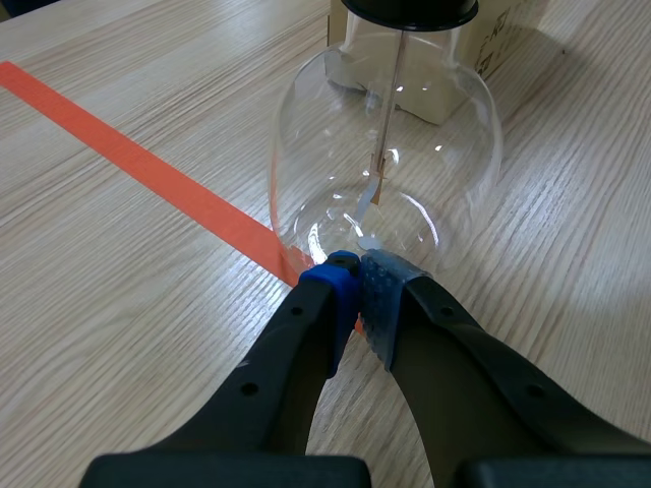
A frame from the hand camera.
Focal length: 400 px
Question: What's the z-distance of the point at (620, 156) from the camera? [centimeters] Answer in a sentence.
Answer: The range from the camera to the point at (620, 156) is 25.0 centimetres.

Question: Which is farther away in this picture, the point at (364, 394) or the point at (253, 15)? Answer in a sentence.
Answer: Between the point at (364, 394) and the point at (253, 15), the greater distance from the camera belongs to the point at (253, 15).

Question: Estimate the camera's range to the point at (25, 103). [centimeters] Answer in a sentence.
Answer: The range from the camera to the point at (25, 103) is 26.9 centimetres.

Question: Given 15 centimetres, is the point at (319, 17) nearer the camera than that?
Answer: nope

